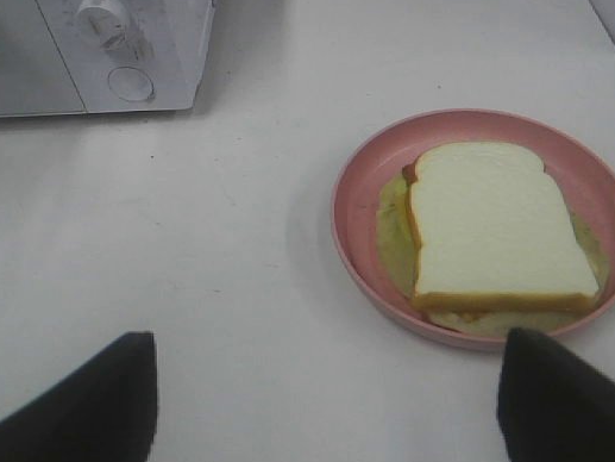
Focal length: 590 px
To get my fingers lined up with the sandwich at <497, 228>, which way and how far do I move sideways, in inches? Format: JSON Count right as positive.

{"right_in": 4.4}

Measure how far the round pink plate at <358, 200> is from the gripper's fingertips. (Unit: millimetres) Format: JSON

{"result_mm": 332}

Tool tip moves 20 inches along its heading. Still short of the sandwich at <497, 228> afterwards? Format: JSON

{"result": false}

